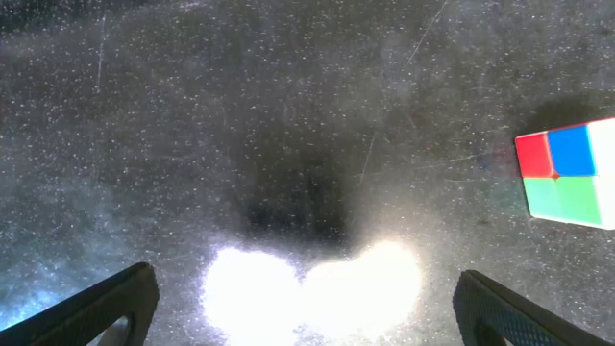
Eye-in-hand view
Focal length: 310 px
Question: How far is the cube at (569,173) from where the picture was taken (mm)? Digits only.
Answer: 165

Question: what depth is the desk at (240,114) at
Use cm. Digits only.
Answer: 19.3

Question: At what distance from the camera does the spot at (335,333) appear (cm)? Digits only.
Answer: 19.7

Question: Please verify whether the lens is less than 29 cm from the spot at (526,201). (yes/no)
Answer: Yes.

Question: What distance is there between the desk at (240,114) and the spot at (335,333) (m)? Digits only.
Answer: 0.149

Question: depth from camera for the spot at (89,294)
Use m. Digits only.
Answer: 0.071

